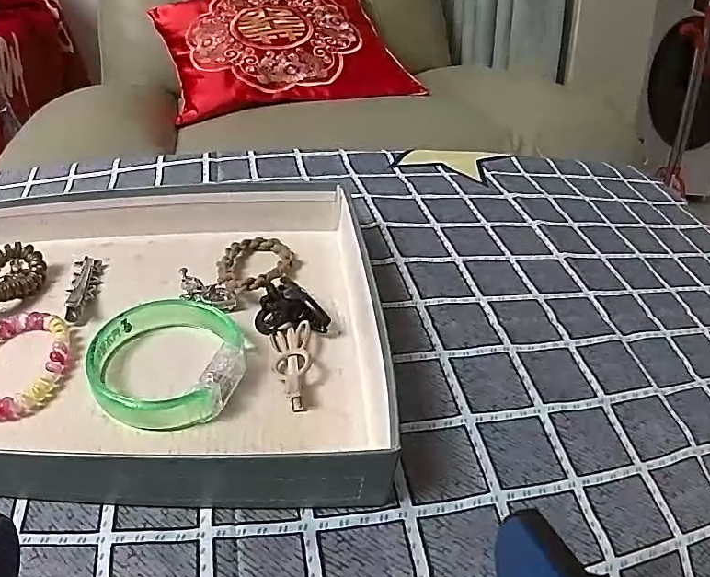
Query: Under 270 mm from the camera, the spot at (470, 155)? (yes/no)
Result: no
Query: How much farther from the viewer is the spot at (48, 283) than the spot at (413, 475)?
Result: by 81 mm
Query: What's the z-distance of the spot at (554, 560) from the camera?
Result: That's 85 mm.
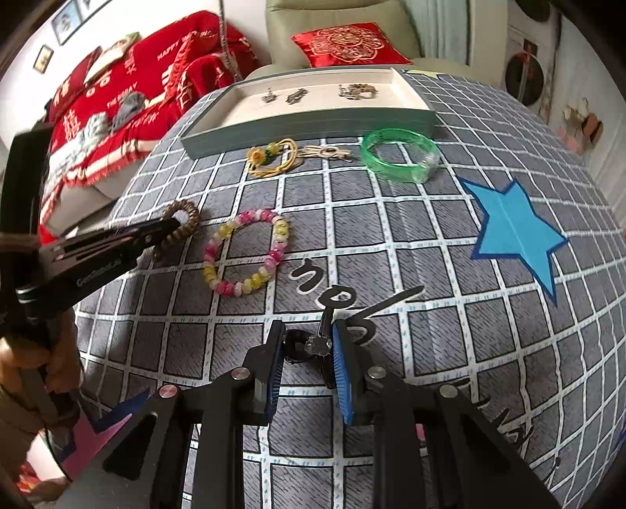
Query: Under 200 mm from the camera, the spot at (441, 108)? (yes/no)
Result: no
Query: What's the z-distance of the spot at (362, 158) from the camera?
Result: That's 197 mm.
